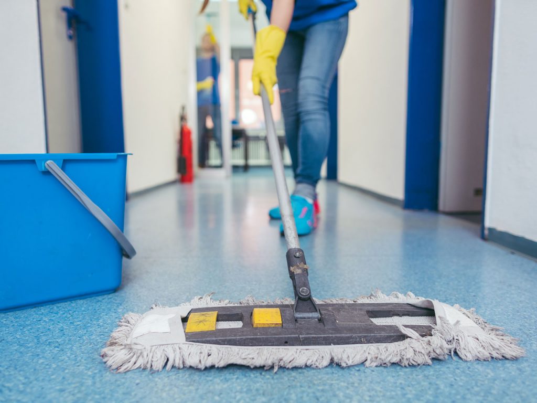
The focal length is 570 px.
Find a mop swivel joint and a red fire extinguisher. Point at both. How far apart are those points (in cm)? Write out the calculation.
Mop swivel joint: at (301, 286), depth: about 89.7 cm
Red fire extinguisher: at (184, 150), depth: about 409.5 cm
Offset across the image: about 82.2 cm
Depth offset = 409.5 - 89.7 = 319.8 cm
Distance = sqrt(offset across the image^2 + depth offset^2) = sqrt(82.2^2 + 319.8^2) = 330.2 cm
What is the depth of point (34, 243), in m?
0.978
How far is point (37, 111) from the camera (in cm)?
129.2
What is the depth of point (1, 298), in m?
0.978
